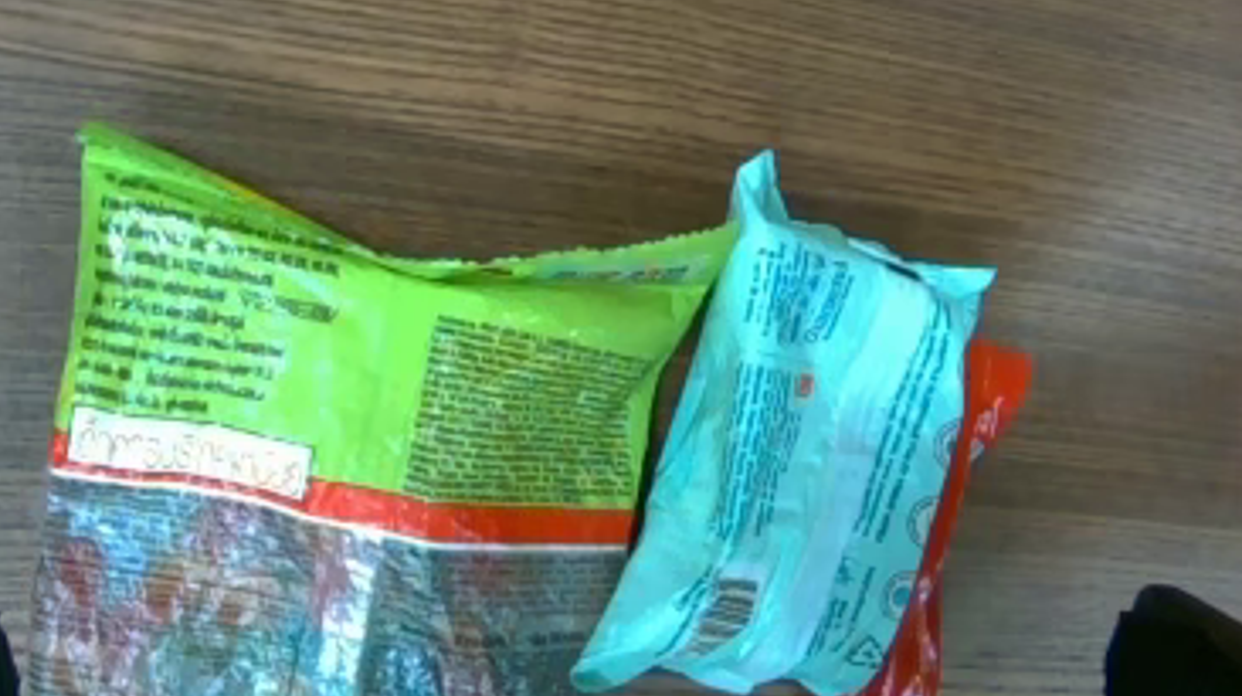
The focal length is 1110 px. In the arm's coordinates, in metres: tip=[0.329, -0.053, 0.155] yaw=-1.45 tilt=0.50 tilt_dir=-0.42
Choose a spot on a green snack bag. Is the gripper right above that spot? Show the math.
Green snack bag: pixel (347, 439)
Going straight down, the gripper lands at: (385, 399)
Offset right in the picture ≈ -0.007 m
Offset up in the picture ≈ -0.008 m
Picture right, in the arm's axes = (cos(yaw), sin(yaw)) = (cos(-1.45), sin(-1.45)) = (0.121, -0.993)
Picture up, in the arm's axes = (-sin(yaw), cos(yaw)) = (0.993, 0.121)
Move = offset right × picture right + offset up × picture up = -0.007 × (0.121, -0.993) + (-0.008) × (0.993, 0.121) = (-0.009, 0.006) m
Target = tip + move = (0.329, -0.053) + (-0.009, 0.006) = (0.320, -0.047) m
Length of the move = √((-0.009)² + 0.006²) = 0.011 m
Lined up (within 0.02 m)? 0.011 < 0.02, so yes
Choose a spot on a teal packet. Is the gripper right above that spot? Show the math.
Teal packet: pixel (761, 595)
Going straight down, the gripper lands at: (385, 399)
Offset right in the picture ≈ 0.084 m
Offset up in the picture ≈ -0.046 m
Picture right, in the arm's axes = (cos(yaw), sin(yaw)) = (cos(-1.45), sin(-1.45)) = (0.121, -0.993)
Picture up, in the arm's axes = (-sin(yaw), cos(yaw)) = (0.993, 0.121)
Move = offset right × picture right + offset up × picture up = 0.084 × (0.121, -0.993) + (-0.046) × (0.993, 0.121) = (-0.036, -0.089) m
Target = tip + move = (0.329, -0.053) + (-0.036, -0.089) = (0.293, -0.142) m
Length of the move = √((-0.036)² + (-0.089)²) = 0.096 m
Lined up (within 0.02 m)? 0.096 ≥ 0.02, so no
